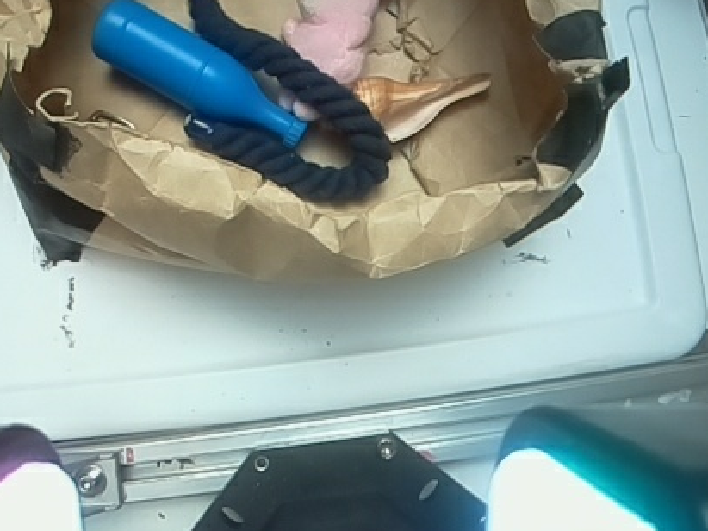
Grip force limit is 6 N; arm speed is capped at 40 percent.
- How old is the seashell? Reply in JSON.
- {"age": null, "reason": "can't tell from the photo"}
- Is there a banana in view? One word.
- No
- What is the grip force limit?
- The grip force limit is 6 N.
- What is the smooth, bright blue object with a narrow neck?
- A blue bottle
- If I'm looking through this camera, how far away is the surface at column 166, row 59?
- The depth of the surface at column 166, row 59 is 26 cm.
